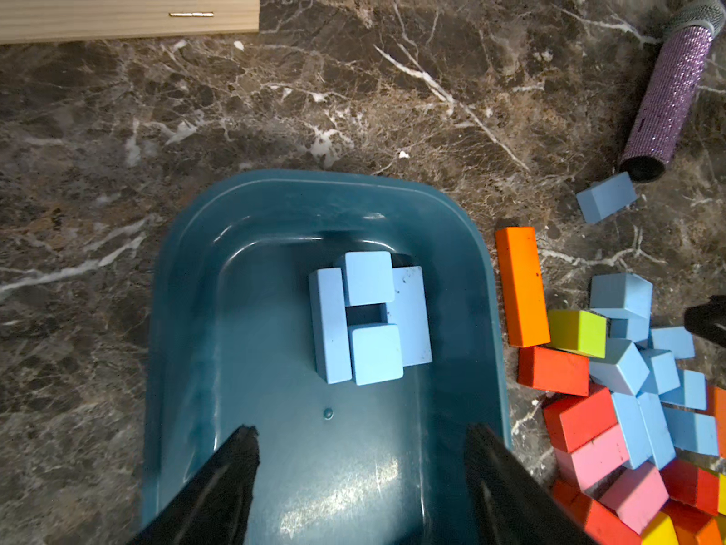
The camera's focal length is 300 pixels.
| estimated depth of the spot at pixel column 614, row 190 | 0.298 m. |
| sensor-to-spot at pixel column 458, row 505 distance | 0.190 m. |
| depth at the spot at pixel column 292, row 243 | 0.198 m. |
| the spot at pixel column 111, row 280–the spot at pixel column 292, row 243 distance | 0.101 m. |
